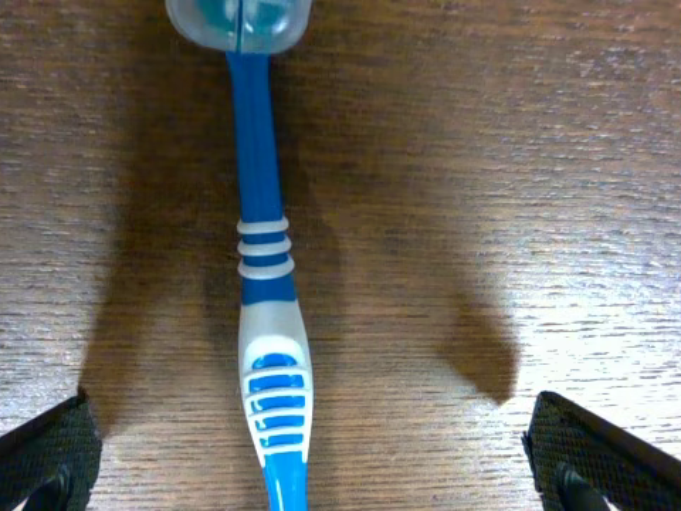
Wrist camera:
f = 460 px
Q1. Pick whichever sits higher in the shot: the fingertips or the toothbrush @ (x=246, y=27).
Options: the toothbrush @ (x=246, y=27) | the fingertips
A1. the toothbrush @ (x=246, y=27)

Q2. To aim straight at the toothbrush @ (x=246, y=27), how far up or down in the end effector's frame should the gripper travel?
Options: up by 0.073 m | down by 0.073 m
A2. up by 0.073 m

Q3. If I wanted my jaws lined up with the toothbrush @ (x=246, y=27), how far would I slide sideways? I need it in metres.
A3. Left by 0.008 m

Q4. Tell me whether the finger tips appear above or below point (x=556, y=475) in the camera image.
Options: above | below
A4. above

